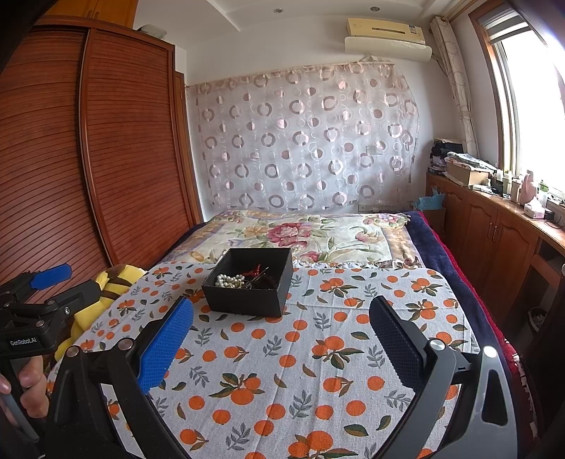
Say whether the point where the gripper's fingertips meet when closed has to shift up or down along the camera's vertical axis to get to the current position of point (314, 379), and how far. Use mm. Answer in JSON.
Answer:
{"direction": "down", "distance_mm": 131}

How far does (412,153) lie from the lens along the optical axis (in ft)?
5.690

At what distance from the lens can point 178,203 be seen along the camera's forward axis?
4.278 feet

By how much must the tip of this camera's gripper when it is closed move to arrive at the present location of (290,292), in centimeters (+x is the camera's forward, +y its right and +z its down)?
(24.8, 1.4, 5.9)

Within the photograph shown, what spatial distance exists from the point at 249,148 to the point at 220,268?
195.8 centimetres

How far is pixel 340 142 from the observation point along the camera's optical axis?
188.4 cm

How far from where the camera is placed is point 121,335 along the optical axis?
0.284 metres

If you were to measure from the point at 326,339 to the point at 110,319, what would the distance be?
0.416 m

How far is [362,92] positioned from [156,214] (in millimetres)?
1997

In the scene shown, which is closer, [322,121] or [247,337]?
[247,337]

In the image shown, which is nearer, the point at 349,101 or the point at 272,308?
the point at 272,308

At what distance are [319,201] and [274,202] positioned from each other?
465 millimetres

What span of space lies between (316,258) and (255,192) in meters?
1.472

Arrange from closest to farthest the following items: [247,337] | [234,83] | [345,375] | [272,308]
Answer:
1. [345,375]
2. [247,337]
3. [272,308]
4. [234,83]

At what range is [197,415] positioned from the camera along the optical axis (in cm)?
17.5

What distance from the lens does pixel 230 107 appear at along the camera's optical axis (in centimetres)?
191.7

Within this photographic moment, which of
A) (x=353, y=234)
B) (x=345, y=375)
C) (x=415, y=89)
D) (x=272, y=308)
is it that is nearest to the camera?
(x=345, y=375)

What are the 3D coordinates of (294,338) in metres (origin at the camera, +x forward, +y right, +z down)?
(0.281, 0.019, 0.140)

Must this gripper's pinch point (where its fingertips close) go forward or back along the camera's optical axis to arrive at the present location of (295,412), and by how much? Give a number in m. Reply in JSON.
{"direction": "forward", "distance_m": 0.050}

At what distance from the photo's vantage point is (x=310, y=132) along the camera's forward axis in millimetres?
1901

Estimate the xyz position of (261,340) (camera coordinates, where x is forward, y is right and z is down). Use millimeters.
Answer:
(285, -28, 145)

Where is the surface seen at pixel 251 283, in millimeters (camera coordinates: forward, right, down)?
(371, -51, 78)

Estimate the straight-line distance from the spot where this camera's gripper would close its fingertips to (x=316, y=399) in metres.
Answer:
0.161

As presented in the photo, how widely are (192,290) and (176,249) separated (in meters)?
0.745

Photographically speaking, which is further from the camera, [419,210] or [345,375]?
[419,210]

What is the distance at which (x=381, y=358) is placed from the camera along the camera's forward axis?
226 millimetres

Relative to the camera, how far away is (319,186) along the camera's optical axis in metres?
2.111
